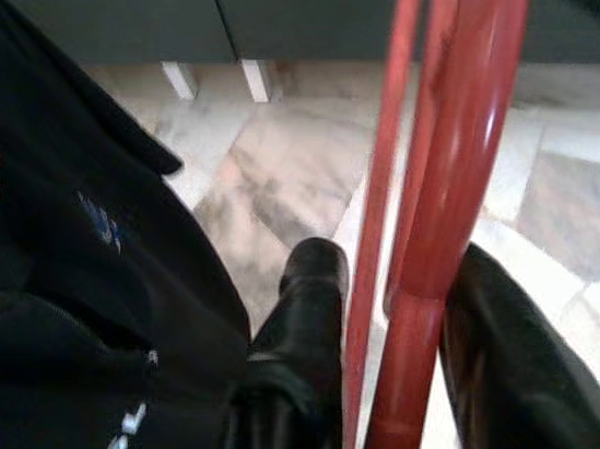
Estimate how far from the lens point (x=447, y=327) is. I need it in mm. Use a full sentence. Point (x=447, y=327) lies at roughly 76 mm from the camera.
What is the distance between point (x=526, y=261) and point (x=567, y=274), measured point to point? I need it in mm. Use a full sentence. Taking depth into account, point (x=526, y=261) and point (x=567, y=274) are 76 mm apart.
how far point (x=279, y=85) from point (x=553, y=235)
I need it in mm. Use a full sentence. The distance separating point (x=279, y=85) and point (x=553, y=235) is roughly 724 mm.
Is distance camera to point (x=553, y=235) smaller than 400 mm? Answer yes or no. No
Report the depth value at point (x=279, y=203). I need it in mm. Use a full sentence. Point (x=279, y=203) lies at roughly 968 mm from the camera.
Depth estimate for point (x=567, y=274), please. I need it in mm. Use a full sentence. Along the camera's viewing axis, point (x=567, y=274) is 809 mm out.
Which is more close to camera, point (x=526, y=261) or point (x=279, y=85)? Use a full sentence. Between point (x=526, y=261) and point (x=279, y=85), the one that comes first in depth is point (x=526, y=261).
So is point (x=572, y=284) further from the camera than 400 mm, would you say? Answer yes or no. Yes
